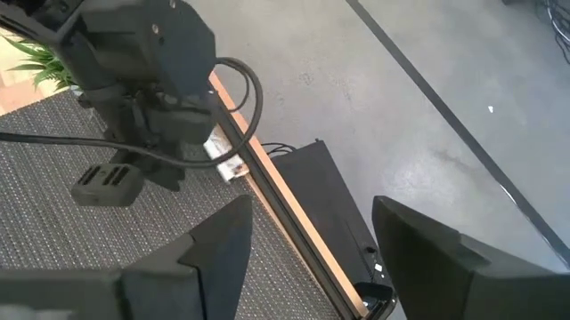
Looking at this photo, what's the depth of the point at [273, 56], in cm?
145.5 centimetres

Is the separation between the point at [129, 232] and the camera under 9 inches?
No

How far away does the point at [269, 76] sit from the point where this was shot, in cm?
141.3 centimetres

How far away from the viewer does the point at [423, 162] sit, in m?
1.420 metres

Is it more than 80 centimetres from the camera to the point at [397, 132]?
Yes

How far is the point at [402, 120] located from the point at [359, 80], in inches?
11.8 inches

